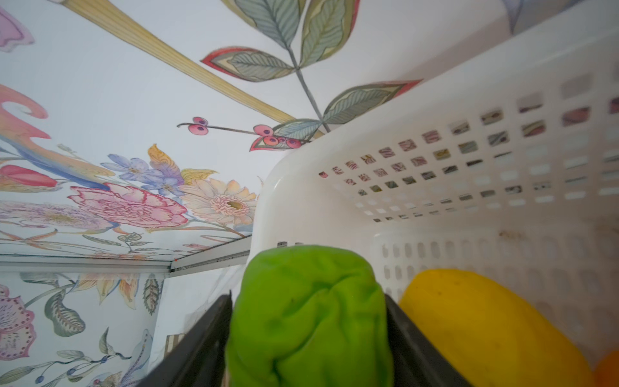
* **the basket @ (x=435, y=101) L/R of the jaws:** Right.
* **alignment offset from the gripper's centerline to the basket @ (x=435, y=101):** Right: 5.3 cm; up: 7.7 cm.
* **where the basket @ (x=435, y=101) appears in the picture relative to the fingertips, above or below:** Above.
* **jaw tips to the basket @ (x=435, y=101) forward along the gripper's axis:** 3.1 cm.
